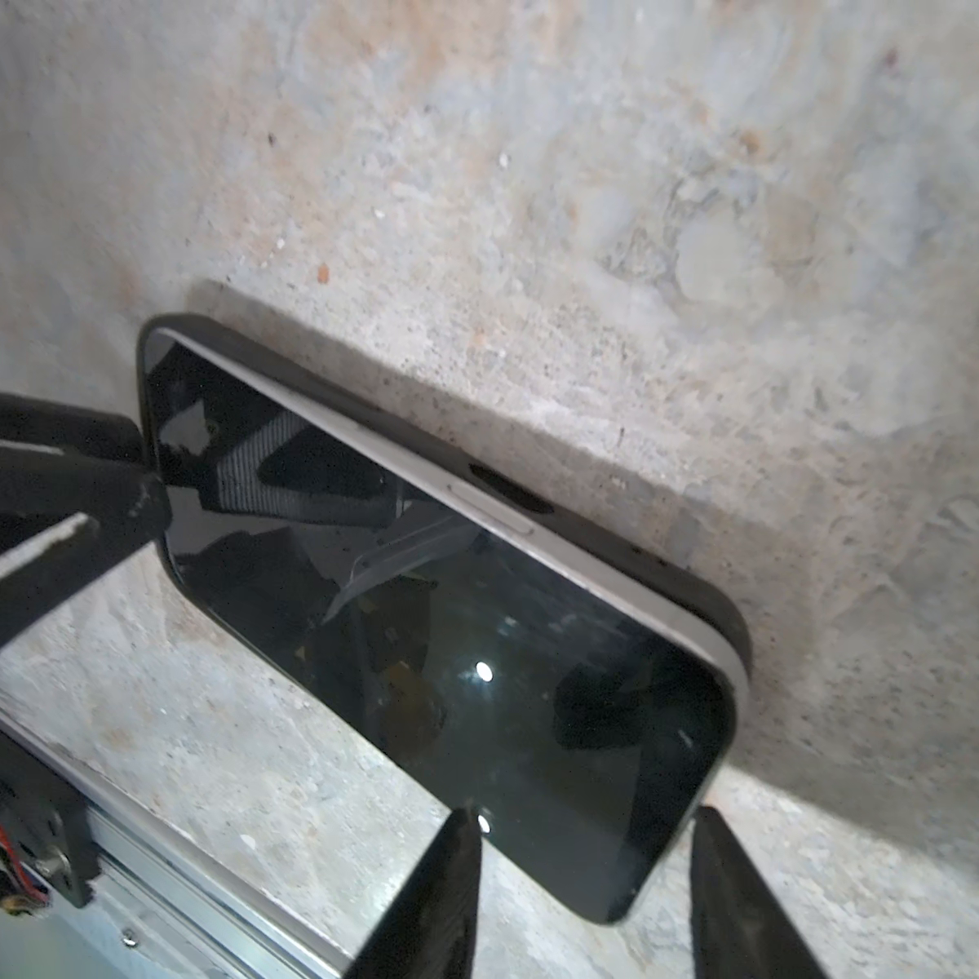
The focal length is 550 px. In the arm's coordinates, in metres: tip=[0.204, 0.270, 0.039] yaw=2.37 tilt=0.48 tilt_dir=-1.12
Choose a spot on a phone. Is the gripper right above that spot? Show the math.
Phone: pixel (532, 661)
Spot straight below the gripper: (593, 791)
Offset right in the picture ≈ -0.012 m
Offset up in the picture ≈ 0.023 m
Picture right, in the arm's axes = (cos(yaw), sin(yaw)) = (cos(2.37), sin(2.37)) = (-0.717, 0.697)
Picture up, in the arm's axes = (-sin(yaw), cos(yaw)) = (-0.697, -0.717)
Move = offset right × picture right + offset up × picture up = -0.012 × (-0.717, 0.697) + 0.023 × (-0.697, -0.717) = (-0.007, -0.025) m
New position = tip + move = (0.204, 0.270) + (-0.007, -0.025) = (0.197, 0.245) m
Length of the move = √((-0.007)² + (-0.025)²) = 0.026 m
Lined up (within 0.02 m)? 0.026 ≥ 0.02, so no
